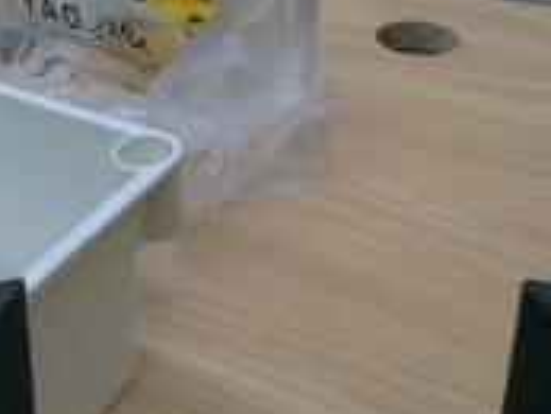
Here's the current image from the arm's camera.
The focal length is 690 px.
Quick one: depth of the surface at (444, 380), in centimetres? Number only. 22.8
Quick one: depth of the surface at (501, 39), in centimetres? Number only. 43.5
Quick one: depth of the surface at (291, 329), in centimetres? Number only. 24.3
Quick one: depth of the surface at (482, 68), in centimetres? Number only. 40.7
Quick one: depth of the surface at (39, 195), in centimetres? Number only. 21.7
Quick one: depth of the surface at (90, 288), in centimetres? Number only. 16.7
